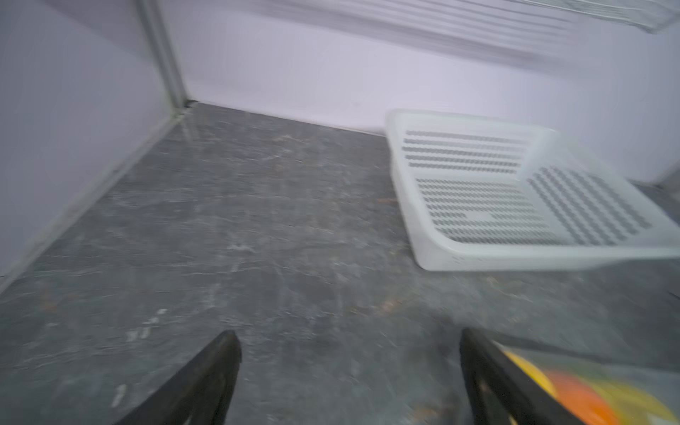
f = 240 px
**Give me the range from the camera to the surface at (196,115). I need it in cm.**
approximately 49.8 centimetres

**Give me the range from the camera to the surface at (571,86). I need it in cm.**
approximately 47.9 centimetres

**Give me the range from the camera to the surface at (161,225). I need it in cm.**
approximately 32.3 centimetres

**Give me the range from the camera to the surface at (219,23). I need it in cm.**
approximately 45.2 centimetres

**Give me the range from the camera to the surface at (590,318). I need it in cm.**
approximately 32.3 centimetres

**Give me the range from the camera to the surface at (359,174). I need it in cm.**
approximately 44.6 centimetres

